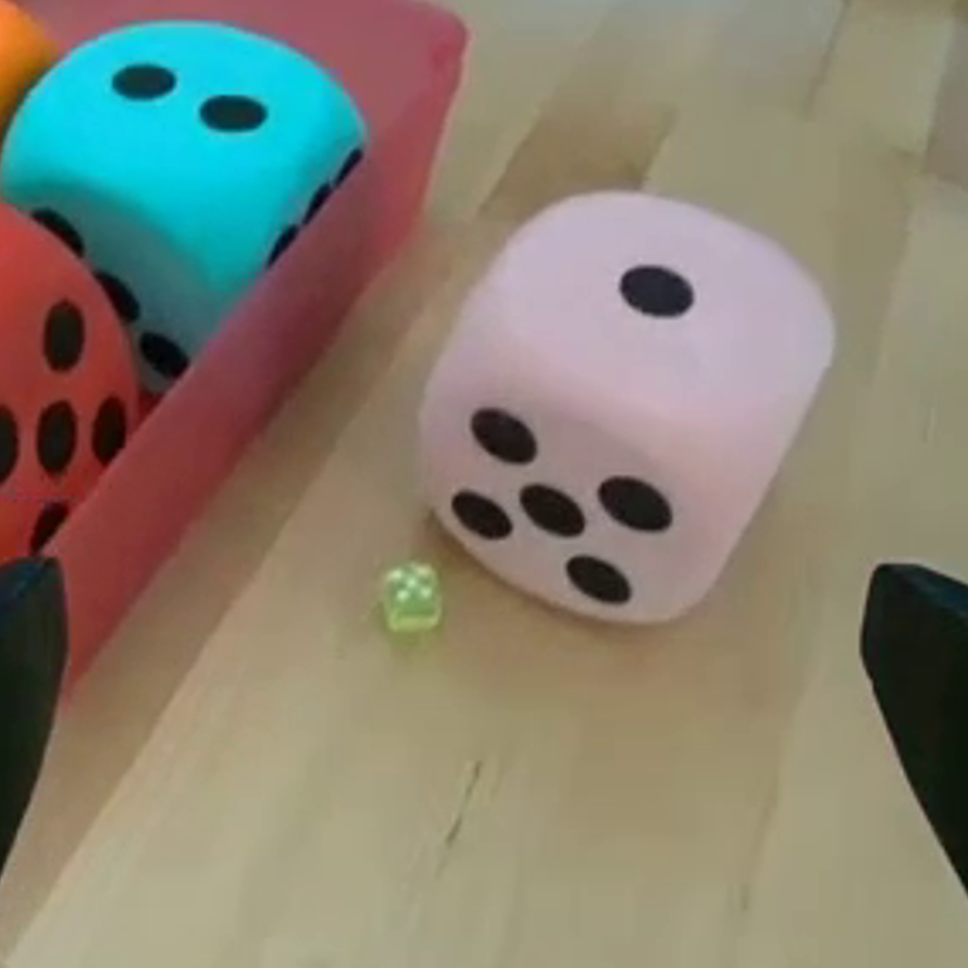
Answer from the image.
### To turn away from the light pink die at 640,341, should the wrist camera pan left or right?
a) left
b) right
a) left

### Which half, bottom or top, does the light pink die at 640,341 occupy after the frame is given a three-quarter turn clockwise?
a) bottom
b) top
b) top

